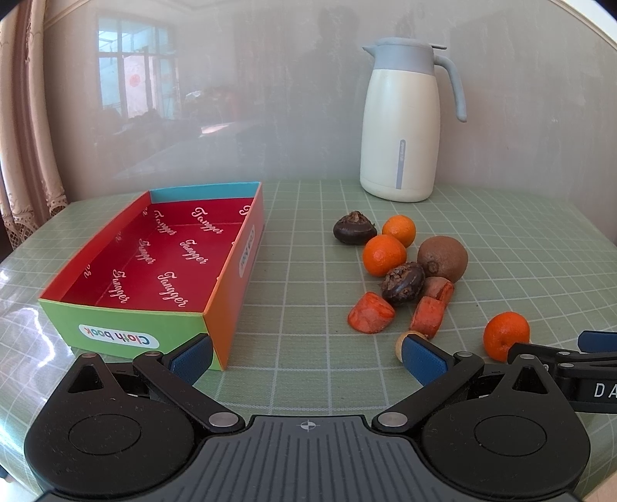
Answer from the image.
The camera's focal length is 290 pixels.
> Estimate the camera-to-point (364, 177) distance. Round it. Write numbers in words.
forty-five centimetres
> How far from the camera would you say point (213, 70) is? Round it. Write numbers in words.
forty-two centimetres
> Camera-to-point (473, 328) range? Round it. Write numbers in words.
twenty-one centimetres
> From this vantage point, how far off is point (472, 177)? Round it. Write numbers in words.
fifty-one centimetres
